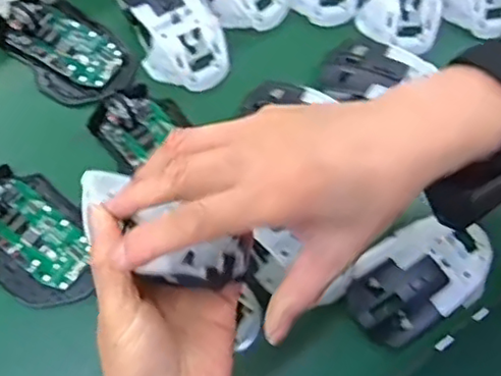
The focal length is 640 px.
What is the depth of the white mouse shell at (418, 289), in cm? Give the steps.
Endpoints: (351, 317), (487, 234)
Actual size ≈ 11.1 cm
Size in pixels = sqrt((487 - 351)^2 + (317 - 234)^2) = 159 px
Distance = focal length * actual size / size in pixels = 640 * 11.1 / 159 = 44.7 cm
